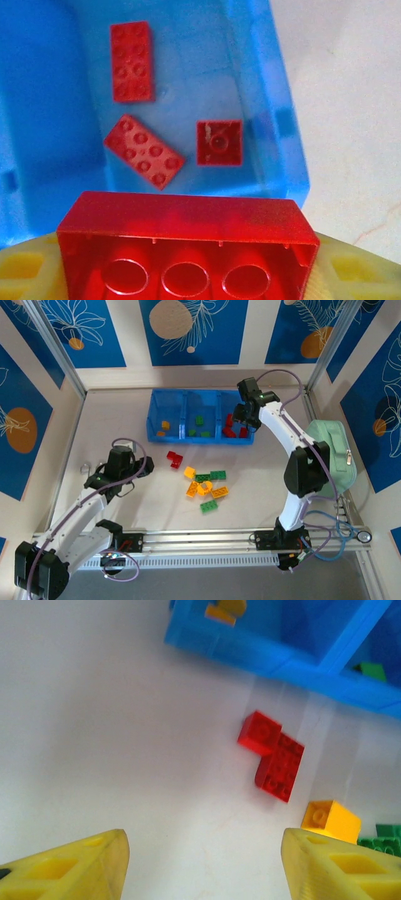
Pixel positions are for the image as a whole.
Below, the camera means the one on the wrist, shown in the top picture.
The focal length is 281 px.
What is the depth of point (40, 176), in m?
0.163
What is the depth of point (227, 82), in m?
0.235
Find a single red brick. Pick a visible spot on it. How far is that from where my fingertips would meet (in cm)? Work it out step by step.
Where the fingertips would meet: at (186, 242), depth ~ 9.4 cm
Single red brick: at (185, 246), depth ~ 7.3 cm
Forward = object depth - fingertip depth = 7.3 - 9.4 = -2.1 cm
Right of the fingertips ~ -0.1 cm
Down from the fingertips ~ -0.7 cm
Distance = sqrt(forward**2 + right**2 + down**2) = sqrt((-2.1)**2 + (-0.1)**2 + (-0.7)**2) = 2.2 cm
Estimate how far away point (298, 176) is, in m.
0.126
